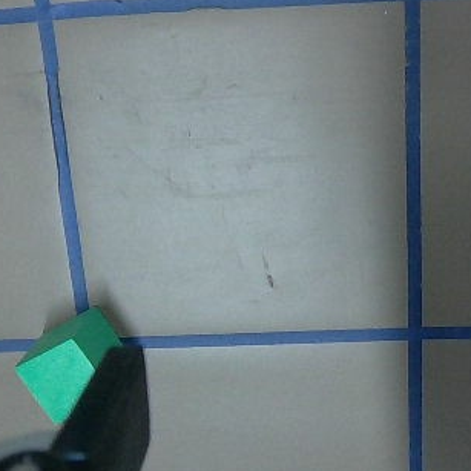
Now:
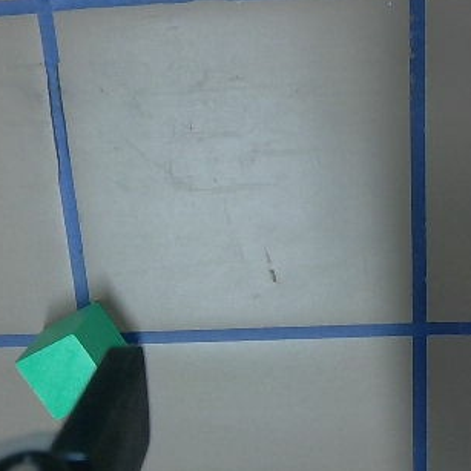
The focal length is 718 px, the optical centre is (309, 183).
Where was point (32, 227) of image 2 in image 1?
[32, 233]
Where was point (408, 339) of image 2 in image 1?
[404, 344]
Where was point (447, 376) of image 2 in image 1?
[442, 380]
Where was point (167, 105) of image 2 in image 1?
[166, 112]
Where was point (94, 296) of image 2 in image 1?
[93, 302]
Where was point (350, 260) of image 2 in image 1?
[347, 265]
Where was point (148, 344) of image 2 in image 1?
[146, 348]
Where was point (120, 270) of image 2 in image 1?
[119, 276]
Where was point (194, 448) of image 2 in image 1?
[192, 452]
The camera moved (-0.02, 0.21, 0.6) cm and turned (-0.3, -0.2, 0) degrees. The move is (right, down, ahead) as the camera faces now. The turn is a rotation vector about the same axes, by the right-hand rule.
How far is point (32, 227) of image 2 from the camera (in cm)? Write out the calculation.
In image 1: (32, 233)
Lens distortion: small
Corrected for the turn = (32, 233) rotated by (0.3, 0.2, 0) degrees = (35, 229)
Parallax in x = 35 − 32 = 3 px, too small to triangulate
Depth ≈ 50.3 cm
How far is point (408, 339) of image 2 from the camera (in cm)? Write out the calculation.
In image 1: (404, 344)
Lens distortion: small
Corrected for the turn = (404, 344) rotated by (0.3, 0.2, 0) degrees = (406, 340)
Parallax in x = 406 − 408 = -2 px, too small to triangulate
Depth ≈ 51.5 cm
